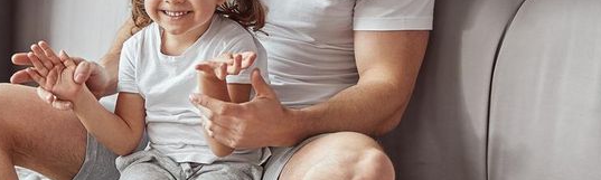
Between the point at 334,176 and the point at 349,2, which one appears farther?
the point at 349,2

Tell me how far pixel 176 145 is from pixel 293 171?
0.17 m

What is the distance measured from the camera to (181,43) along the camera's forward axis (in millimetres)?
1654

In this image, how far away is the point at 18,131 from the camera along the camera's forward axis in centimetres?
163

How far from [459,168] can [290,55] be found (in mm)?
314

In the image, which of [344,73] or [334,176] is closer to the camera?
[334,176]

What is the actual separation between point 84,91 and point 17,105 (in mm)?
119

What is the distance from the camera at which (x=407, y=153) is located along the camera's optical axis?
76.2 inches

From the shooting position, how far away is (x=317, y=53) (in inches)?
69.7

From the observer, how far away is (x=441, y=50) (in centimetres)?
188

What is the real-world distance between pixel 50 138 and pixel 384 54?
0.46 meters

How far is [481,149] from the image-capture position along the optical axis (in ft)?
6.05

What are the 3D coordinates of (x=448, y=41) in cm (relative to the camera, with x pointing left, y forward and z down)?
(-21, 187, -7)

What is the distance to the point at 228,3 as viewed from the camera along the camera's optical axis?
5.61 feet

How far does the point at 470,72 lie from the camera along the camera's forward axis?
1839 millimetres

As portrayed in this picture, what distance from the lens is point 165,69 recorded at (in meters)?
1.65

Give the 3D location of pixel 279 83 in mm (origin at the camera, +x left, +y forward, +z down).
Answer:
(29, 1763, -9)

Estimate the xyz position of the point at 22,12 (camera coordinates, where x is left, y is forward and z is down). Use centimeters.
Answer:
(59, 268, -16)

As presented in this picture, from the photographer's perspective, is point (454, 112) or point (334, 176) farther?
point (454, 112)

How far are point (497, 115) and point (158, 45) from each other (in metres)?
0.49

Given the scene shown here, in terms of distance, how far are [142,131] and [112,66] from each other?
15 cm
